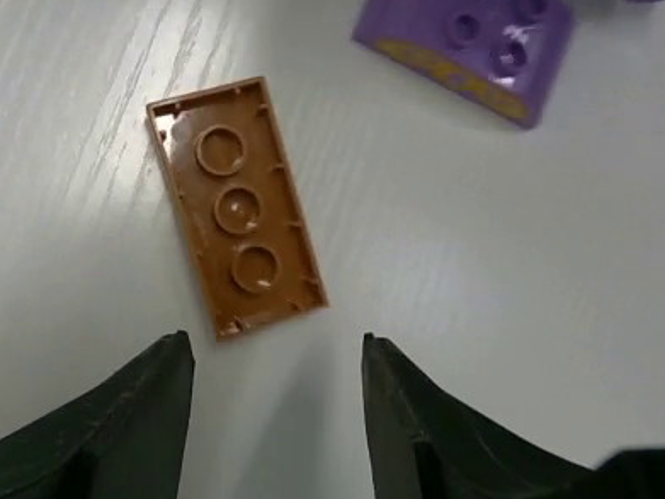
distance camera the point at (142, 300) I'd say 17.8 centimeters.
How far from the point at (262, 254) is the point at (337, 198)? I'd say 2.9 centimeters.
Guess how far the point at (337, 198) is from the lens. 19.3 centimeters from the camera.
how far is the point at (38, 50) from the point at (228, 223) in real life About 6.7 centimeters, straight-line.
The point at (142, 300) is how far from the point at (92, 273)? It's about 1.5 centimeters.
Depth to the point at (92, 273), please. That's 17.5 centimeters.
is the point at (320, 133) closer than 41 centimeters to the camera yep
